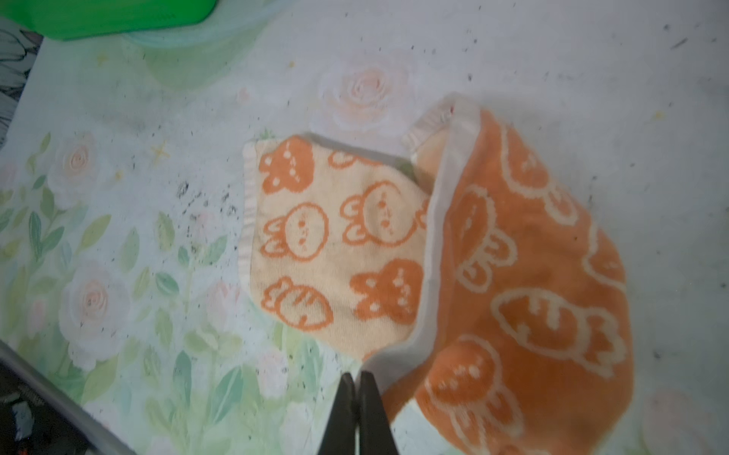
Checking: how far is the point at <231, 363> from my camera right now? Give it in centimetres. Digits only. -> 23.4
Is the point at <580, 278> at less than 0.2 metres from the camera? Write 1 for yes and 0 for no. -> 1
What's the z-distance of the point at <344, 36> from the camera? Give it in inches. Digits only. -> 9.7
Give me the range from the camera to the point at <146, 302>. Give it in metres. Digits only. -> 0.269
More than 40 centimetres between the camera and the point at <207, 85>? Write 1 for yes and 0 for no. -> 0
